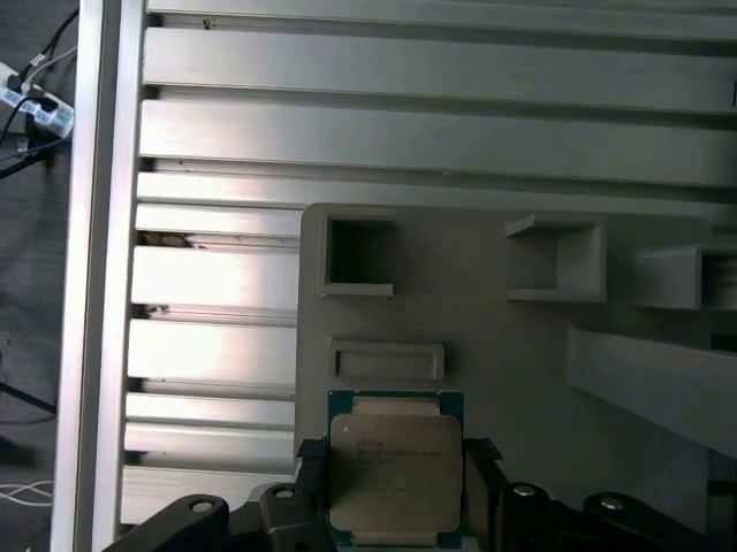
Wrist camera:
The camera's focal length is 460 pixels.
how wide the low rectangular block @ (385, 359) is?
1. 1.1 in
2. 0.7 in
2. 0.7 in
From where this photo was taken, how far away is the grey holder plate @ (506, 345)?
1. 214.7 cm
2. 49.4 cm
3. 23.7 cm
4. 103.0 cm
3. 23.7 cm
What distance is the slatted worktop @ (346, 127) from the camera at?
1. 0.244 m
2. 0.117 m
1. 0.244 m
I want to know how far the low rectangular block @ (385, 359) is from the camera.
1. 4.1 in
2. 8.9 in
2. 8.9 in
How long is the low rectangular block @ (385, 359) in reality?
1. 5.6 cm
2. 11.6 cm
1. 5.6 cm
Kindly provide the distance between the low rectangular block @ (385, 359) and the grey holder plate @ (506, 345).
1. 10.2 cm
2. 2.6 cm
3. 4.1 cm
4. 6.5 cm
4. 6.5 cm
